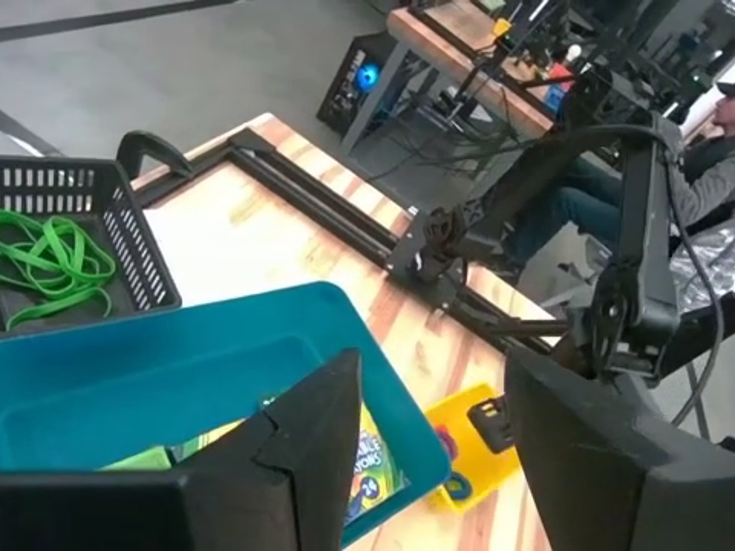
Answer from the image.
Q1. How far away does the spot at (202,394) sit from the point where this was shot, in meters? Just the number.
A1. 0.378

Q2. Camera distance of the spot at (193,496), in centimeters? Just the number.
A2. 3.5

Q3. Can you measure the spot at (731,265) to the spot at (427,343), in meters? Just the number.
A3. 1.742

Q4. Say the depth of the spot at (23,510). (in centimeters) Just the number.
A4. 3.6

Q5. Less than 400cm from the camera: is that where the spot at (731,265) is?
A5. yes

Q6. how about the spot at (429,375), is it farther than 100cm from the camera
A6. no

